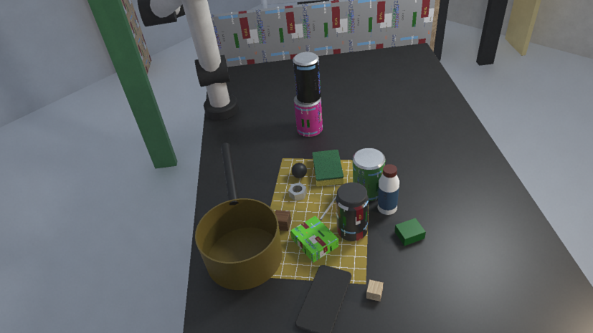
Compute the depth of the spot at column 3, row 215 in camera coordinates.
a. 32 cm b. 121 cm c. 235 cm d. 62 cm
c. 235 cm
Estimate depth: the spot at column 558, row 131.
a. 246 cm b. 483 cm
a. 246 cm
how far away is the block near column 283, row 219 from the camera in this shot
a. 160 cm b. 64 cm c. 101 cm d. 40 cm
c. 101 cm
